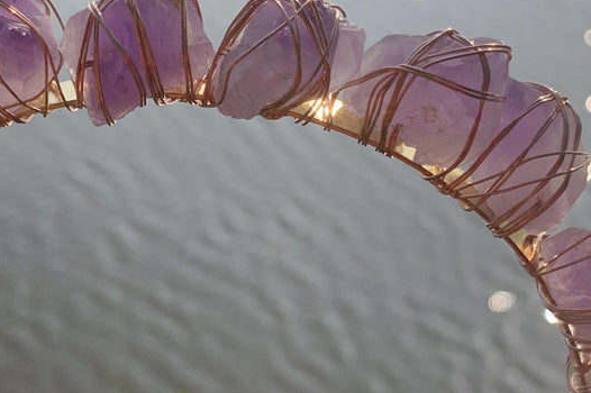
What distance is the purple amethyst crystal at <429, 97> from the camera at?
=> 8.9 inches
From the camera, how far is the crystal crown headband at <107, 82>?
=> 8.8 inches
how far is it the crystal crown headband at <107, 82> to the purple amethyst crystal at <429, 97>
=> 1.8 inches
In this picture, how far from the camera is point <428, 322>?
=> 14.5 inches
i need the depth for point <465, 49>
=> 8.8 inches
How far away does point <505, 108> sit from the point where this was shot?
=> 9.0 inches
Please tell me the depth of point <2, 36> as seen from the camera.
=> 8.8 inches
What distance is there between point <2, 36> and point <505, 108>?
=> 2.9 inches
